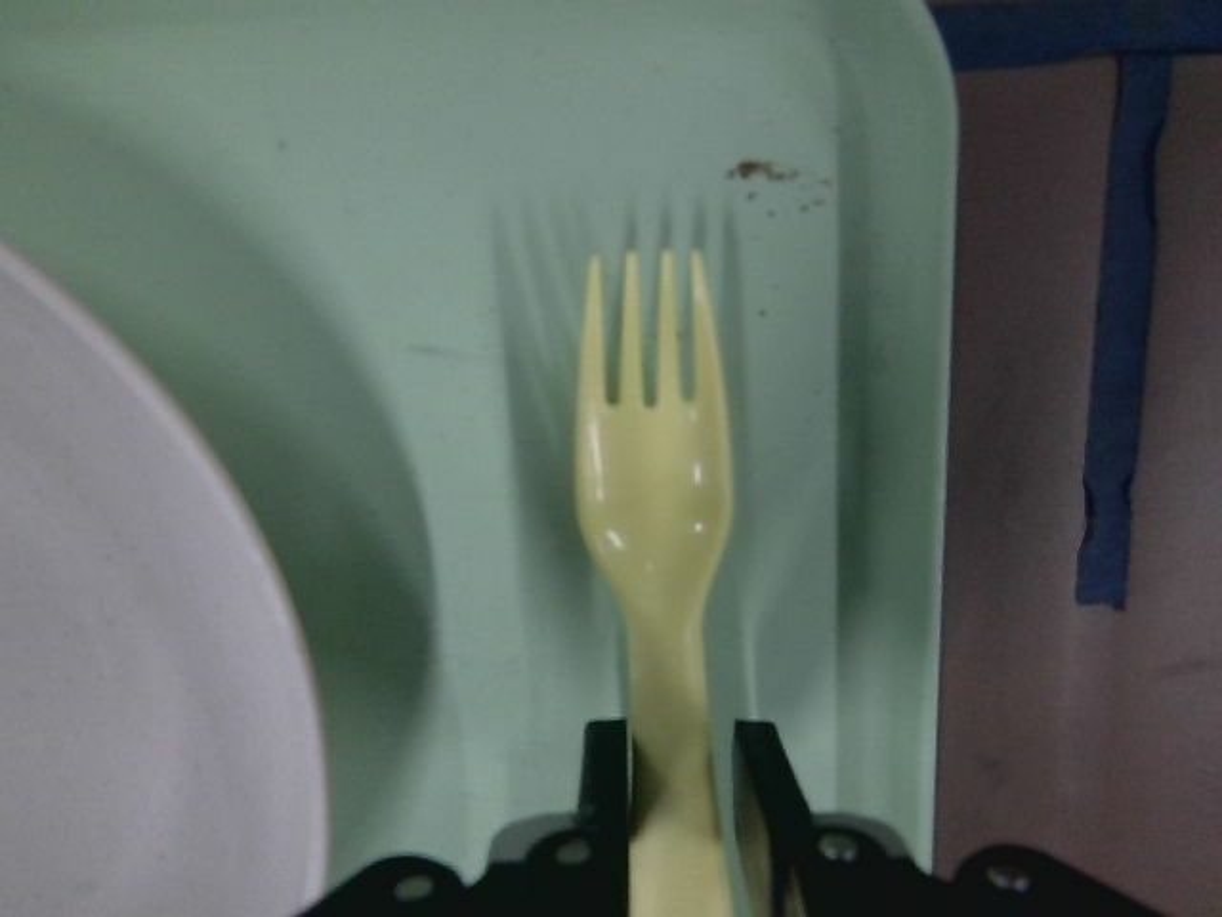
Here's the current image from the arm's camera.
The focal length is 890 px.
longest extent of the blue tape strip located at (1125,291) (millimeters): 99
